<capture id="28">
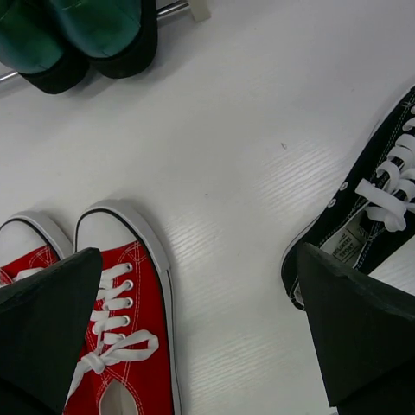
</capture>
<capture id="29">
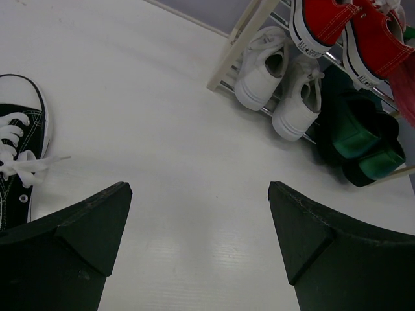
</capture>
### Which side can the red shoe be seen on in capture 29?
right

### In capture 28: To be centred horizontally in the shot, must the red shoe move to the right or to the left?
right

